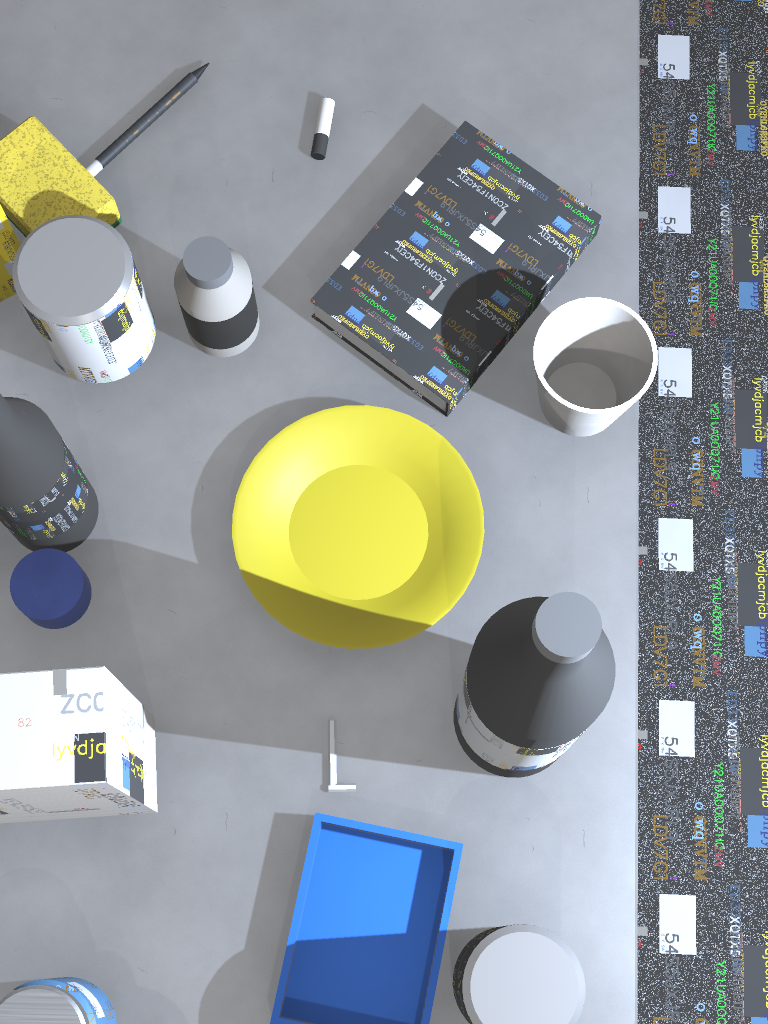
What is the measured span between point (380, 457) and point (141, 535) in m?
0.165

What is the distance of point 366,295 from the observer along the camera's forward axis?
1038mm

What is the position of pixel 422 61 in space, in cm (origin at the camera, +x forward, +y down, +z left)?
(111.7, -32.3, -2.8)

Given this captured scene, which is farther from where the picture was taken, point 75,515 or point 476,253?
point 476,253

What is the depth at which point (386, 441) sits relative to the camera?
102.7 cm

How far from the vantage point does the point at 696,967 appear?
1545 mm

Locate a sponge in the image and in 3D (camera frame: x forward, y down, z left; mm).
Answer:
(47,181), at (1053, -223, 227)

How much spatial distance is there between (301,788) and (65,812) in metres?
0.147

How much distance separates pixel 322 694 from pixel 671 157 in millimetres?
1014

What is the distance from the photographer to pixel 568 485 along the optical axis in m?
1.032

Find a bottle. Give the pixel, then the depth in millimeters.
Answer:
(533, 683), 764 millimeters

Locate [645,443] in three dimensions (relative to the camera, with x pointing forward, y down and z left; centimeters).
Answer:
(169.0, -7.4, -28.4)

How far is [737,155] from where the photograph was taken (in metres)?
1.783

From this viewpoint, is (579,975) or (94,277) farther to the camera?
(94,277)

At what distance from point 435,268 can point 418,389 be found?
0.082 metres

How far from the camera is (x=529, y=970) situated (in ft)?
2.732

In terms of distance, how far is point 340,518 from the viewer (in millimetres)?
1022

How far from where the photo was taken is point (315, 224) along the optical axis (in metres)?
1.082

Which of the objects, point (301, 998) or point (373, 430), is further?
point (373, 430)
